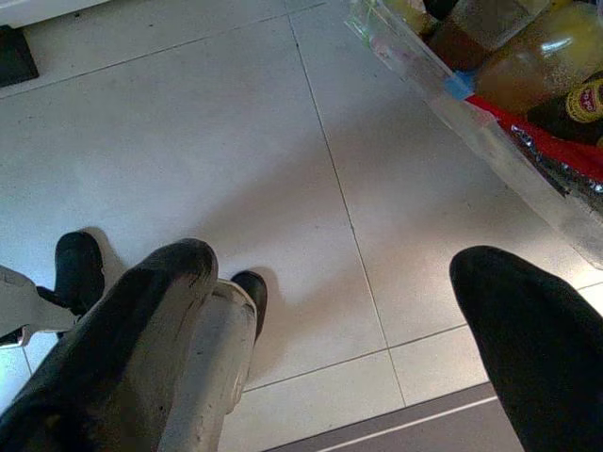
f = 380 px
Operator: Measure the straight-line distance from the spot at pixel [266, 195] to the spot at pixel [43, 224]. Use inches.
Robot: around 14.3 in
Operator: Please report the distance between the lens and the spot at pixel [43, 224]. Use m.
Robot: around 0.618 m
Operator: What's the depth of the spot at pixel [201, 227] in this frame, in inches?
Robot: around 24.5 in
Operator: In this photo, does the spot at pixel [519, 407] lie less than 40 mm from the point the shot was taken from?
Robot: nope
